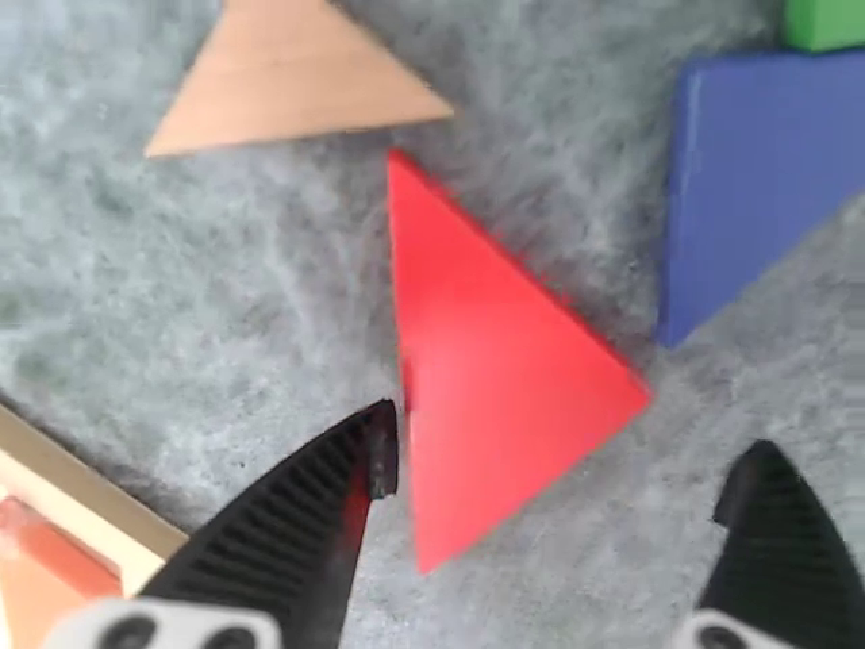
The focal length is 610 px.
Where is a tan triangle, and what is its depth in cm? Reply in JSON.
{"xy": [287, 68], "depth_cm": 9.0}
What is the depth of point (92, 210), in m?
0.11
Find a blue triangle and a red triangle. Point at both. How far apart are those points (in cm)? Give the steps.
Blue triangle: pixel (771, 125), depth ≈ 9.2 cm
Red triangle: pixel (515, 391), depth ≈ 11.2 cm
Offset across the image ≈ 5.6 cm
Depth offset = 11.2 − 9.2 = 2.0 cm
Distance = √(offset across the image² + depth offset²) = √(5.6² + 2.0²) = 5.9 cm
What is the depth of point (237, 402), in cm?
12.9
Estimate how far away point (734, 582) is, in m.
0.08
